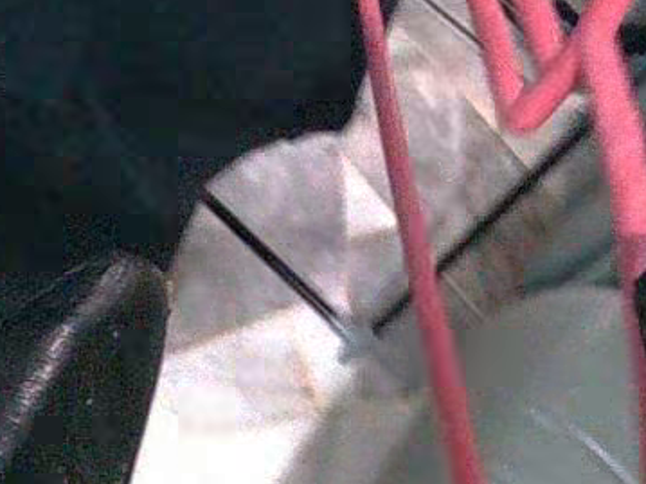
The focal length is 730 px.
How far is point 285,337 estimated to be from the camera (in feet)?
2.905

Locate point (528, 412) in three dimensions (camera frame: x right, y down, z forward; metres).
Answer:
(0.140, 0.117, 0.490)

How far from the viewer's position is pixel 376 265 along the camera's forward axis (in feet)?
3.234

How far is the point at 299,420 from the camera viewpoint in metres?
0.847

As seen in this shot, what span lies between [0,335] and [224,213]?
2.810ft

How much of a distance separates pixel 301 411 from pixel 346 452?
7.2cm

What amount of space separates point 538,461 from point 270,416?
0.429m

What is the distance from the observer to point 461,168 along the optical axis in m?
1.133

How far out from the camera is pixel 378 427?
34.58 inches

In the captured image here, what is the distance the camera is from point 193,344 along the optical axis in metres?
0.842

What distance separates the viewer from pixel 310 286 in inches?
36.40

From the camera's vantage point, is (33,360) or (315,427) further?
(315,427)

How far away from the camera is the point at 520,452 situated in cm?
46.8

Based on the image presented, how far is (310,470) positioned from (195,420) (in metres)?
0.143

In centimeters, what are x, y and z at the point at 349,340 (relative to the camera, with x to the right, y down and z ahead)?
(3.4, 12.4, 91.0)

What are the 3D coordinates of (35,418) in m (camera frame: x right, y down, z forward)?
(-0.026, 0.016, 0.065)

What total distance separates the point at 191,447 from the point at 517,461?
428 millimetres

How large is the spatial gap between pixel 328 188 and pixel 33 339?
0.952 m

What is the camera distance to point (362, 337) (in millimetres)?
911
